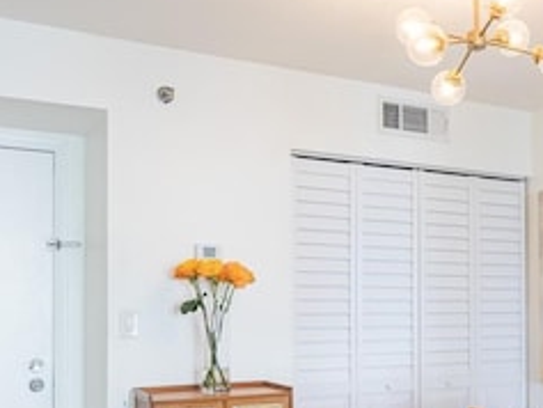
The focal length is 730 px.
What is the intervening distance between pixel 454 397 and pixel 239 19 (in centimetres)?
234

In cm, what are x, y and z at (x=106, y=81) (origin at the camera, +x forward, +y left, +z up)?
(349, 70, 52)

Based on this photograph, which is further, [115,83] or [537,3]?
[115,83]

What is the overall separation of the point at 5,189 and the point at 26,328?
0.68 meters

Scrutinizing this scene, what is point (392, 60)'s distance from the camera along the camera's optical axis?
3.62m

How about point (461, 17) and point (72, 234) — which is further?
point (72, 234)

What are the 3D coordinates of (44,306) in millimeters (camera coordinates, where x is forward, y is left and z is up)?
(3811, 1094, -520)

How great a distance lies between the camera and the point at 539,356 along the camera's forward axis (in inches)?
163

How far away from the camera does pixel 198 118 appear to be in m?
3.64

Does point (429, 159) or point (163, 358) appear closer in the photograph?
point (163, 358)

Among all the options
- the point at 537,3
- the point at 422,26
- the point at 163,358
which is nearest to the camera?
the point at 422,26

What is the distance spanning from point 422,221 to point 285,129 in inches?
37.8

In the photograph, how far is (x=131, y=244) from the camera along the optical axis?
343 cm

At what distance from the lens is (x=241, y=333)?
357cm

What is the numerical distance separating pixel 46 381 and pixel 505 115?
2921 mm

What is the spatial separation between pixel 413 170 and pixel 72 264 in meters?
1.88

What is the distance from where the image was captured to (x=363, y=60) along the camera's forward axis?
364cm

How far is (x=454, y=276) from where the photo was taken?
13.6 ft

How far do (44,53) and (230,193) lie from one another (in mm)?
963

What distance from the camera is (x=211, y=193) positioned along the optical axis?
11.8 feet

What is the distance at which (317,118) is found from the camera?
12.7 ft

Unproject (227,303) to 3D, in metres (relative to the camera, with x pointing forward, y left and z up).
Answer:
(3.48, 0.19, -0.47)

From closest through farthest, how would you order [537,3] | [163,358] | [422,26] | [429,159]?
[422,26]
[537,3]
[163,358]
[429,159]
